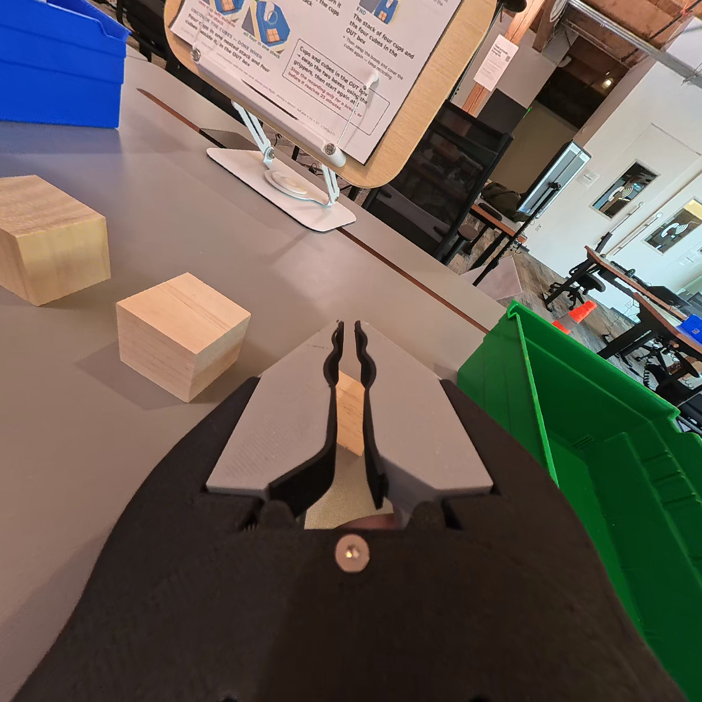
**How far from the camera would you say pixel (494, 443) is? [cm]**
Somewhere near 7.4 centimeters.

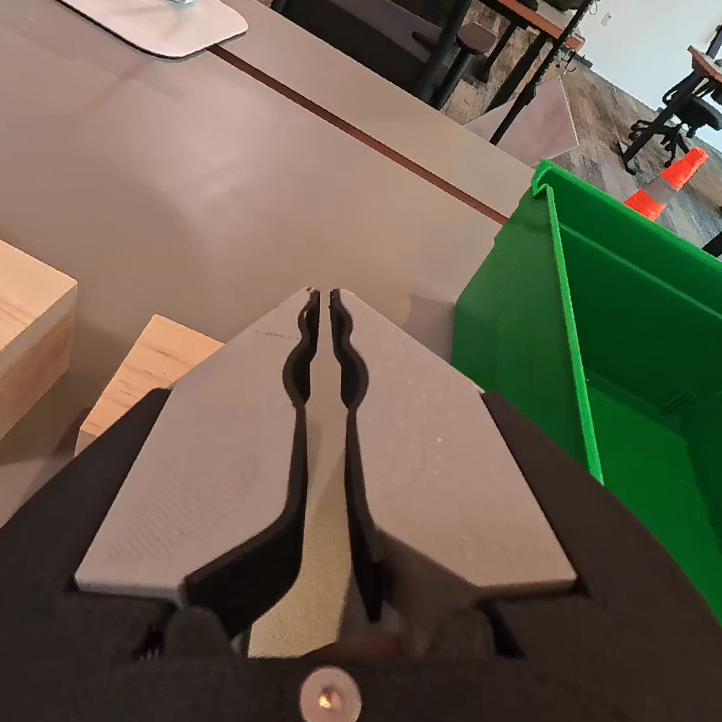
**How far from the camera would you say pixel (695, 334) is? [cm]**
Somewhere near 34.7 centimeters.

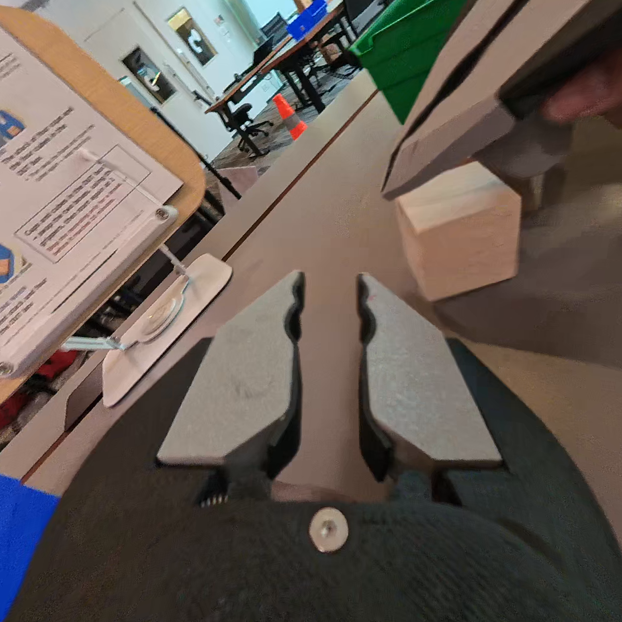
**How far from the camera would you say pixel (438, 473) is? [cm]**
Somewhere near 6.2 centimeters.

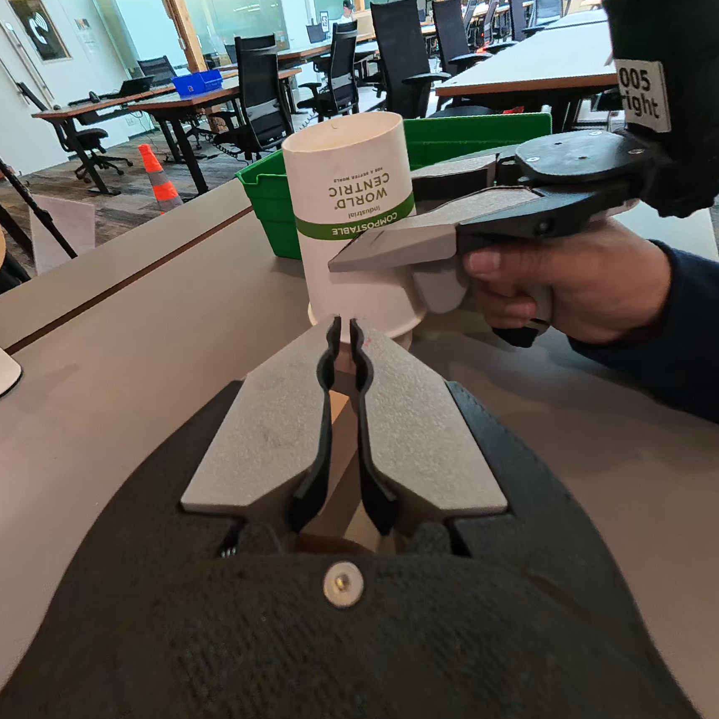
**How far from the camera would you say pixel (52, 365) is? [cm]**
Somewhere near 32.0 centimeters.

